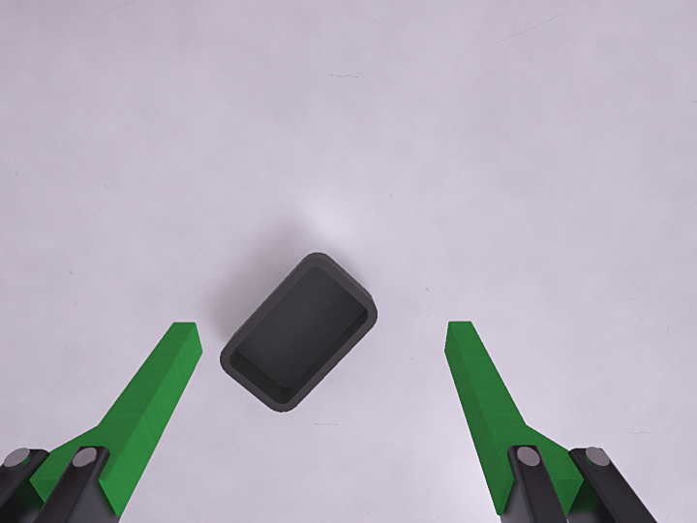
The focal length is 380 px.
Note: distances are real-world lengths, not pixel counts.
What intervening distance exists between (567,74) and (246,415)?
0.34 meters

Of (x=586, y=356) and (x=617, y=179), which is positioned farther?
(x=586, y=356)

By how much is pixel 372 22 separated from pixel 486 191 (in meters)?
0.14

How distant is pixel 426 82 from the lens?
26.0 centimetres

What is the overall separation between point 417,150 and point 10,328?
1.049 feet

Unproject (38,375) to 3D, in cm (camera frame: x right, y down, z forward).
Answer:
(-23.0, 8.4, 28.2)

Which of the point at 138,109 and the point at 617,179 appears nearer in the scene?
the point at 138,109

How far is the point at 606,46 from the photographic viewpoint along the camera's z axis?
0.26 meters

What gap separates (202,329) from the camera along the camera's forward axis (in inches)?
11.09

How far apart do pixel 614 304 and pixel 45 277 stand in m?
0.42

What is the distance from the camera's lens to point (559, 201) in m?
0.28

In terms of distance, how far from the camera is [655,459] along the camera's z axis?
316 mm

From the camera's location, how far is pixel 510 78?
0.26 meters

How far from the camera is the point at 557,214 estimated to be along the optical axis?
0.28 metres

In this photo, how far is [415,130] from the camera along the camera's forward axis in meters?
0.27

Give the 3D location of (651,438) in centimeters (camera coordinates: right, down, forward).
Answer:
(24.9, 14.5, 31.2)

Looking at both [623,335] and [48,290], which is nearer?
[48,290]

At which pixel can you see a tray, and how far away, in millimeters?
[299, 333], 282 millimeters
